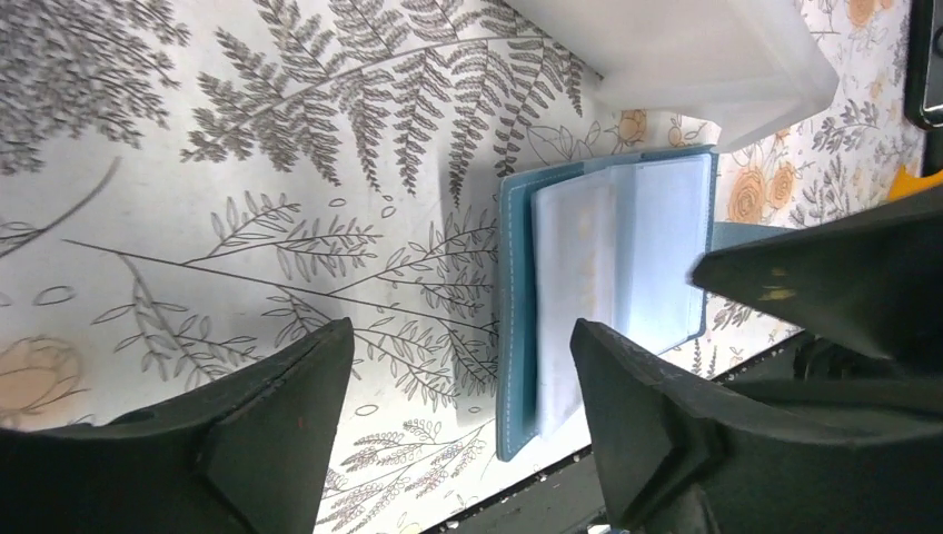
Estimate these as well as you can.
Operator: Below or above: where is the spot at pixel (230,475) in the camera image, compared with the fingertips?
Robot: below
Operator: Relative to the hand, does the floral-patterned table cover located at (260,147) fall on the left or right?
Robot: left
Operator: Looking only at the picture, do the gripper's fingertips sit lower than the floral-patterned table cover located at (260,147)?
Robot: yes
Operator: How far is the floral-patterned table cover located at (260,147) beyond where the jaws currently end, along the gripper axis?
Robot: about 28 millimetres
